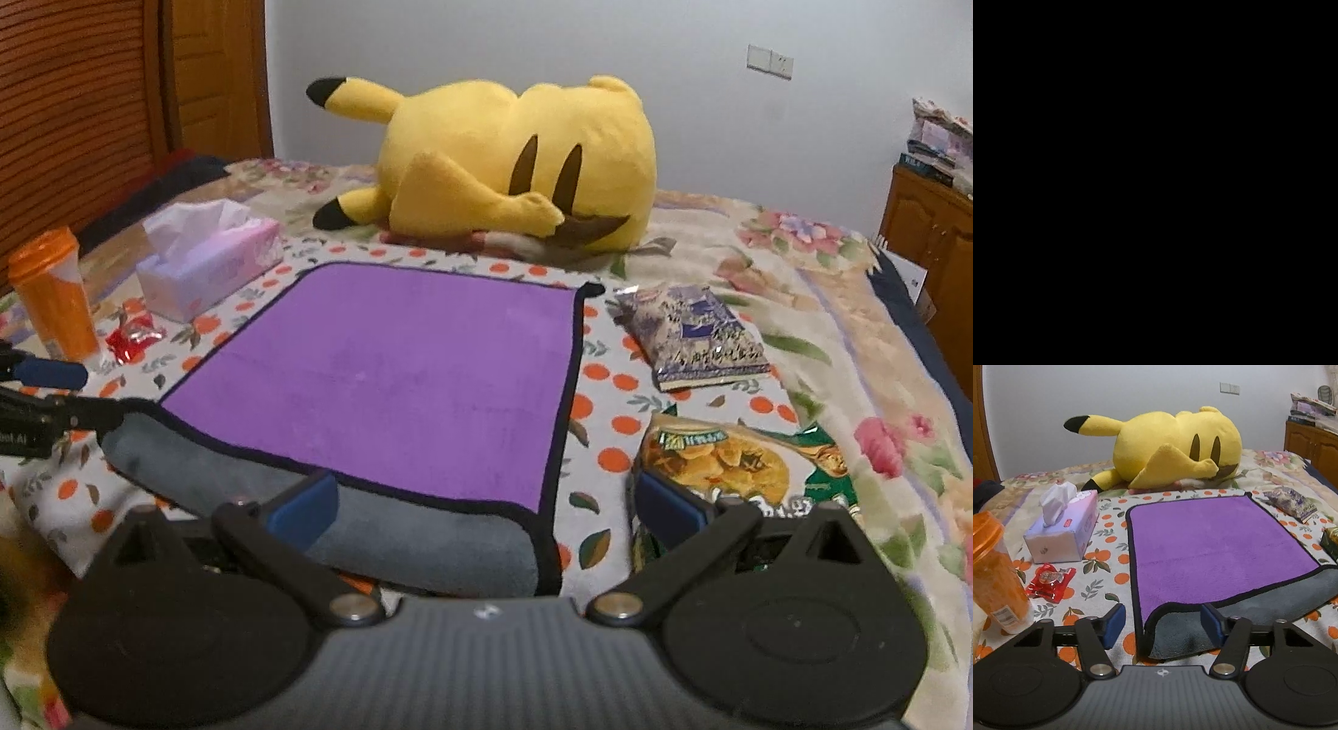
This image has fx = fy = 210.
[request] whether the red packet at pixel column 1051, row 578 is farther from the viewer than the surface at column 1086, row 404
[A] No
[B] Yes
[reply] A
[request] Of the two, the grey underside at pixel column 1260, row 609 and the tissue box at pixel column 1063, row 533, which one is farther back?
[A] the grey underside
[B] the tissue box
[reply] B
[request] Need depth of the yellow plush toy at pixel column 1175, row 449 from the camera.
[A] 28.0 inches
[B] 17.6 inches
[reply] B
